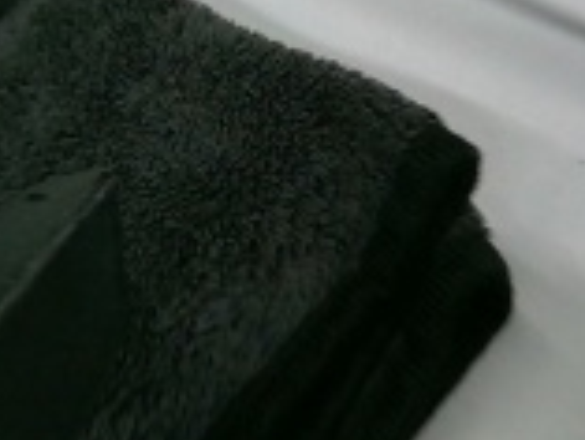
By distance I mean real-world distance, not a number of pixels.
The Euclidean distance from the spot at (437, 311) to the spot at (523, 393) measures 1.9cm.
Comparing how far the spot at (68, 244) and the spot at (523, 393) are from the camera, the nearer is the spot at (68, 244).
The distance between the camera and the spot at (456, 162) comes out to 12.7cm.
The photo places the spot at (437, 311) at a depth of 12.8cm.
